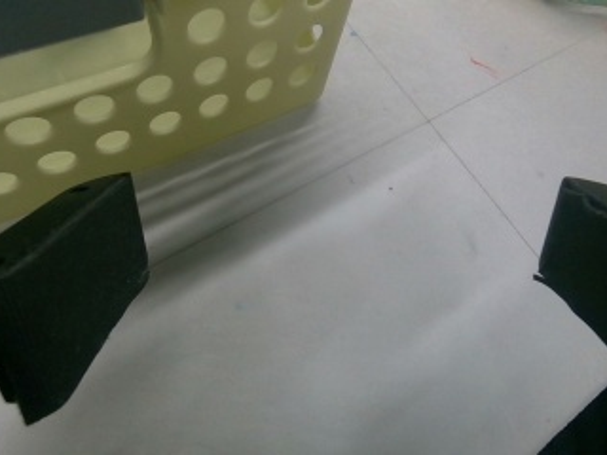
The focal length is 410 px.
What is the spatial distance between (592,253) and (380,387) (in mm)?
73

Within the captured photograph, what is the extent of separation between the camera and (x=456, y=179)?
0.500ft

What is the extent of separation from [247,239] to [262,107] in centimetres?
4.6

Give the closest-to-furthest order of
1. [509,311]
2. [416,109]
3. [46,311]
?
1. [46,311]
2. [509,311]
3. [416,109]

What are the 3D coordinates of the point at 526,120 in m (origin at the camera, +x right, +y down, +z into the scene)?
(0.092, -0.044, 0.167)

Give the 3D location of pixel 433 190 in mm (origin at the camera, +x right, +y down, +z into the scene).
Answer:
(48, -14, 150)

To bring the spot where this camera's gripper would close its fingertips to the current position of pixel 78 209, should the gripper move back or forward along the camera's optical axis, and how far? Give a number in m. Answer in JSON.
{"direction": "back", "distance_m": 0.039}

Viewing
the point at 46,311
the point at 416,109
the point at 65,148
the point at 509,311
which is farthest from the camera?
the point at 416,109

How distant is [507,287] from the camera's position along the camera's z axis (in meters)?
0.139

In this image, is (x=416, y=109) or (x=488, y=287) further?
(x=416, y=109)

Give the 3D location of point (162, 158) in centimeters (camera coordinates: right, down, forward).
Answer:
(-4.7, -2.3, 13.8)

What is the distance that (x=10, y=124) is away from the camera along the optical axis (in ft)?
0.326

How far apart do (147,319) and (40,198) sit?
47mm

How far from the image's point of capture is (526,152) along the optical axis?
16.1 cm

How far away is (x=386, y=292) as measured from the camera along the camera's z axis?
0.133 m

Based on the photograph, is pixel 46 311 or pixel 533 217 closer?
pixel 46 311

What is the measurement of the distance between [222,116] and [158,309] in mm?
64

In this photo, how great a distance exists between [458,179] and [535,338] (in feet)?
0.201

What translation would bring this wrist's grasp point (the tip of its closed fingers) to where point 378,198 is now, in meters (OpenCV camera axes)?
(0.019, -0.006, 0.038)

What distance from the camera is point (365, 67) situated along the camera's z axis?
16.8 centimetres

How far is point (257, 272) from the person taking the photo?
131mm

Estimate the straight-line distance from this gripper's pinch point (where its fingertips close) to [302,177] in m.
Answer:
0.041

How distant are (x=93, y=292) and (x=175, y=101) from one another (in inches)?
2.58

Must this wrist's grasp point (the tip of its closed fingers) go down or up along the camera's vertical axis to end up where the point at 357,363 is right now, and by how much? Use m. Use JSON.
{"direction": "down", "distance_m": 0.046}

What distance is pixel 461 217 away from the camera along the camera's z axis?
147 millimetres

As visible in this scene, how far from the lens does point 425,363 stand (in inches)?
4.98
